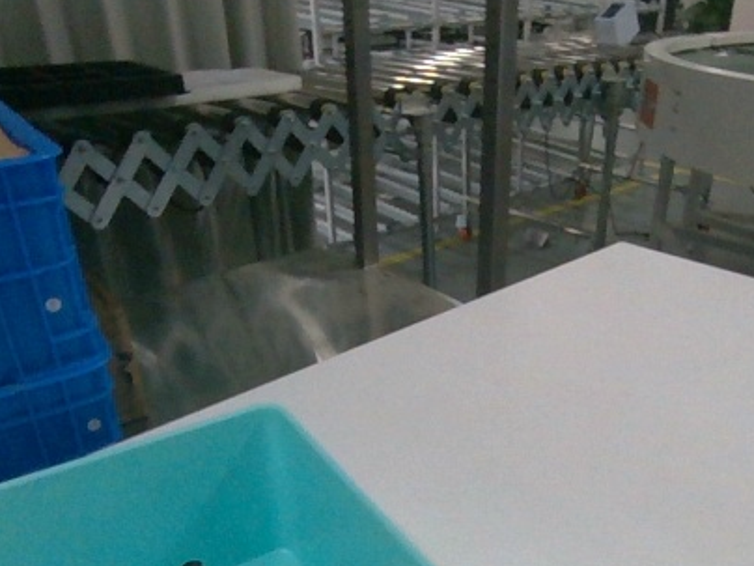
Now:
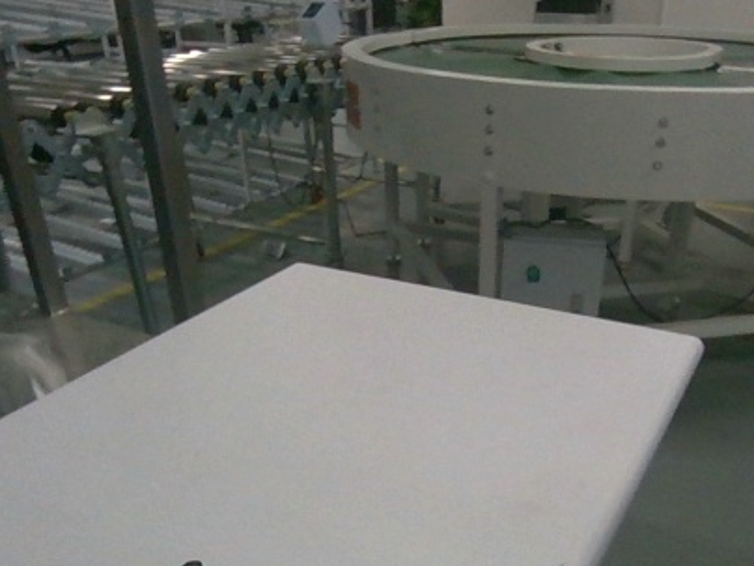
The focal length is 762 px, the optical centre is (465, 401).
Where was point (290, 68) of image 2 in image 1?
[588, 65]
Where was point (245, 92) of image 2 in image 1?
[544, 85]
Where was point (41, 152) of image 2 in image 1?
[375, 126]
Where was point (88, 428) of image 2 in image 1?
[455, 354]
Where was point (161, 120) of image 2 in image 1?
[504, 103]
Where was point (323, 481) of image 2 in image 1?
[668, 429]
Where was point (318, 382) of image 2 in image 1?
[652, 346]
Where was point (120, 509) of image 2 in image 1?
[493, 421]
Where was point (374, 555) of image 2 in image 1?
[724, 498]
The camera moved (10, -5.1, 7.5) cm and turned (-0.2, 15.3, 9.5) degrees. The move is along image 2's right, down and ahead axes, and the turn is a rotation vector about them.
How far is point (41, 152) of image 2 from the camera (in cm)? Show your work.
Same point in image 1: (375, 126)
Lens distortion: small
Without the rotation = (375, 126) rotated by (0.2, -15.3, -9.5) degrees = (107, 139)
Shift in x = 107 - 41 = 66 px
Pixels from centre = 107 - 465 = -358 px
Depth = (focal length * move right - pixels from centre * move ahead) / shift = (762 * 10 - (-358) * 7.5) / 66 = (7620 - (-2685)) / 66 = 10305 / 66 = 156.1 cm
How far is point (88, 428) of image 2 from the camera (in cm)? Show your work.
Same point in image 1: (455, 354)
Lens distortion: small
Without the rotation = (455, 354) rotated by (0.2, -15.3, -9.5) degrees = (238, 369)
Shift in x = 238 - 88 = 150 px
Pixels from centre = 238 - 465 = -227 px
Depth = (focal length * move right - pixels from centre * move ahead) / shift = (762 * 10 - (-227) * 7.5) / 150 = (7620 - (-1702.5)) / 150 = 9322.5 / 150 = 62.1 cm
